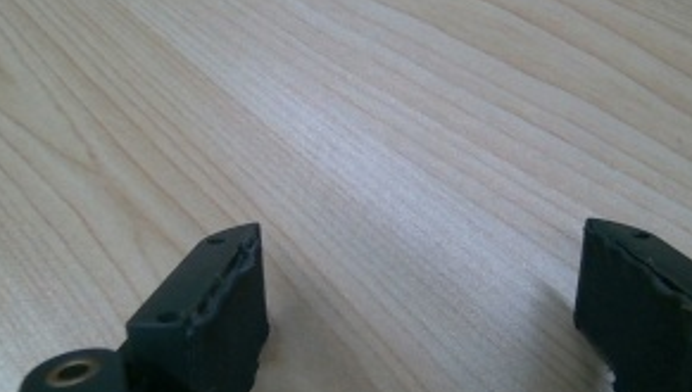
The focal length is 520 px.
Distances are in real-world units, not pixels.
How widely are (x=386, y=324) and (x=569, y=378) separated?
3.7 centimetres

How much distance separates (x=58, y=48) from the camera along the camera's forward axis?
155 millimetres

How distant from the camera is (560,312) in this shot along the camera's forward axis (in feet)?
0.340

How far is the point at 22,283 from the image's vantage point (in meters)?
0.115

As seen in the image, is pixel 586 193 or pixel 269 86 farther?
pixel 269 86

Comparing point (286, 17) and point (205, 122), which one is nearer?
point (205, 122)

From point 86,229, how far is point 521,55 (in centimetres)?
12.0

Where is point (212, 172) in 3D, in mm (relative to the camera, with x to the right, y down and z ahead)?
(-32, -6, 128)

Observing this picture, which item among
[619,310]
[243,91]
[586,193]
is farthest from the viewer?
[243,91]

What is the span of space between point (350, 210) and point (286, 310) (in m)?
0.027

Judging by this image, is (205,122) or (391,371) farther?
(205,122)

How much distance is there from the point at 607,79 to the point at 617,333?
8.6 centimetres

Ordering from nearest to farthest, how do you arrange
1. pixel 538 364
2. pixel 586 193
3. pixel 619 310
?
pixel 619 310
pixel 538 364
pixel 586 193

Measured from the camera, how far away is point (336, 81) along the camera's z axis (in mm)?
142

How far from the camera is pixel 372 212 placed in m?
0.119

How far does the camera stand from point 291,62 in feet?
0.481

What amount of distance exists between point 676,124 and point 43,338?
155 millimetres

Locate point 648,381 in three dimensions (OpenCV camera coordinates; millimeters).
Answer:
(43, 26, 69)

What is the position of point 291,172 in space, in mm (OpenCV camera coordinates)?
(-13, -6, 127)

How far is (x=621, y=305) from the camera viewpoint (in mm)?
75

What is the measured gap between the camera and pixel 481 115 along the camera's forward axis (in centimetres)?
13.3

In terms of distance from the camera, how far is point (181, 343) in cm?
6.2
